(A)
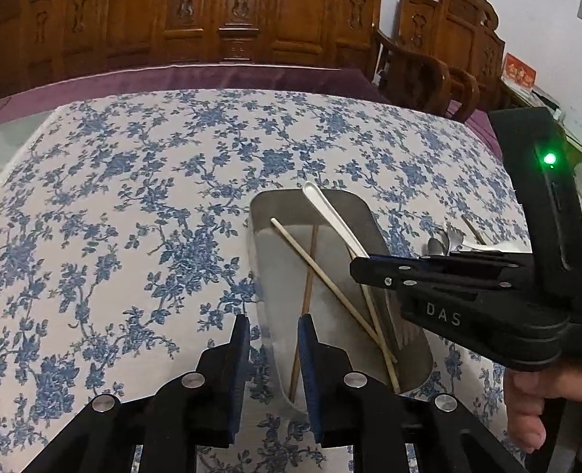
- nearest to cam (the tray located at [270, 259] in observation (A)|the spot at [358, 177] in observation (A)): The tray located at [270, 259] in observation (A).
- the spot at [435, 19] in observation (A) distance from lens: 40.5 in.
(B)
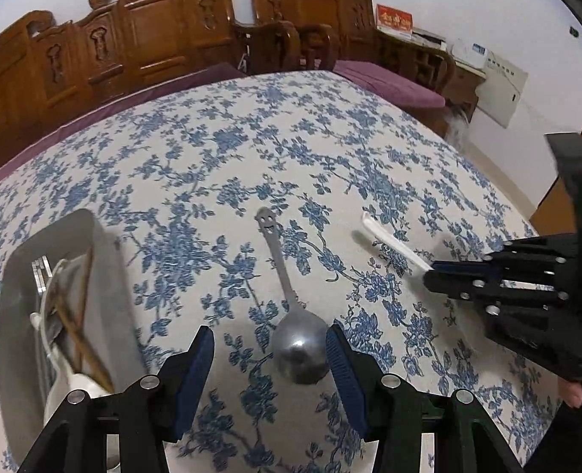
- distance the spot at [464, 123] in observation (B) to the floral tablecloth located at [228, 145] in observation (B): 66.6 in.
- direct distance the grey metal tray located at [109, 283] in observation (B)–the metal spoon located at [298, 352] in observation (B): 5.8 in.
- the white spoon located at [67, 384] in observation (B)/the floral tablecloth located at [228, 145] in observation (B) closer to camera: The white spoon.
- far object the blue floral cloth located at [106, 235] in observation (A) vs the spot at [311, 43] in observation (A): The spot at [311, 43] in observation (A).
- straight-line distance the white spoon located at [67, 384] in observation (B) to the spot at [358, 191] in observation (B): 13.0 in.
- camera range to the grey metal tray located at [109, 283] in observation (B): 6.1 in.
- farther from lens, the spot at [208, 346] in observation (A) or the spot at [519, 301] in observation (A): The spot at [208, 346] in observation (A).
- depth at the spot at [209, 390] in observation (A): 3.0 in.
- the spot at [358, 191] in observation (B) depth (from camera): 11.1 in.
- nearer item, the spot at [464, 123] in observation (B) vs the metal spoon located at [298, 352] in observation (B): The metal spoon located at [298, 352] in observation (B).
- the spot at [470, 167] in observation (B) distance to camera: 14.2 in.
